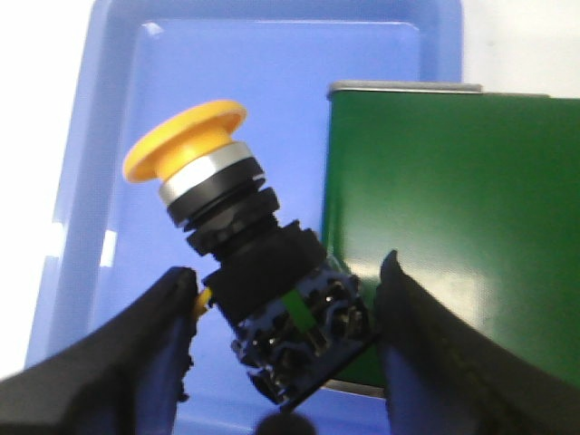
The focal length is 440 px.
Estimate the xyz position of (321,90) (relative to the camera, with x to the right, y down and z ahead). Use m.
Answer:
(0.022, -0.077, 0.319)

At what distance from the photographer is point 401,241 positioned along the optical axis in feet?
0.740

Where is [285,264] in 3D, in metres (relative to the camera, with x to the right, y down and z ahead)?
(-0.001, 0.017, 0.111)

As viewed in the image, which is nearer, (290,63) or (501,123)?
(501,123)

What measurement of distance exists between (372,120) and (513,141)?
7.0 centimetres

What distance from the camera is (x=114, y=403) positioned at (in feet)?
0.233

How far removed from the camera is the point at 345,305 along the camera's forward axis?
11.2 cm

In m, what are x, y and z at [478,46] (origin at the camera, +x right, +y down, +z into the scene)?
(0.129, -0.104, 0.308)

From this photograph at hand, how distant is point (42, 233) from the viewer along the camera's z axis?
0.330 metres

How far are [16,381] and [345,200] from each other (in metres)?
0.185

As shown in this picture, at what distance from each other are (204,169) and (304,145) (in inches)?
8.11

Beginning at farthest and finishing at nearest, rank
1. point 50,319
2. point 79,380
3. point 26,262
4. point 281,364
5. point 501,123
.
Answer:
point 26,262
point 50,319
point 501,123
point 281,364
point 79,380

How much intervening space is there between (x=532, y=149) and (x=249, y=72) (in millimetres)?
200

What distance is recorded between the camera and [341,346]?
0.364 ft

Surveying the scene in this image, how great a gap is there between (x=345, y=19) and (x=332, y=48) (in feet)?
0.078

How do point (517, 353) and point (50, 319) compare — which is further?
point (50, 319)

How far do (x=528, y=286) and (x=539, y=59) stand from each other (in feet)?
0.558

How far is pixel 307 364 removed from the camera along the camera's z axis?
0.361ft

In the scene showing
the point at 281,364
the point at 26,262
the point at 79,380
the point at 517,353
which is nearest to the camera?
the point at 79,380

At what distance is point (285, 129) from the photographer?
0.319 meters

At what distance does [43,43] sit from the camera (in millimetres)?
371

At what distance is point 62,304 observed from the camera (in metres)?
0.292

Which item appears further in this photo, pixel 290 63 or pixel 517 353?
pixel 290 63
